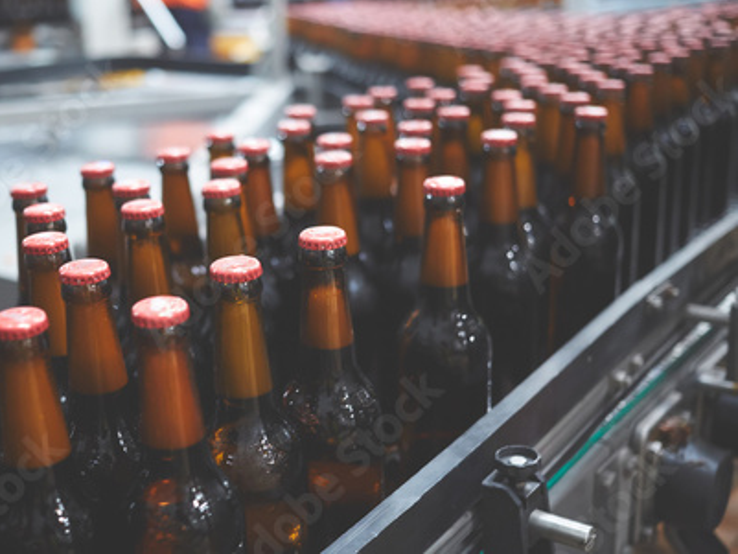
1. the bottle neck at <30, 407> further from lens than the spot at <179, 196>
no
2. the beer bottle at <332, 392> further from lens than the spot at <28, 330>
yes
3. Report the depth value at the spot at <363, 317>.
0.88 m
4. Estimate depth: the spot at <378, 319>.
0.90 m
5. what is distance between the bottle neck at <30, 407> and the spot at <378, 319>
0.35 m
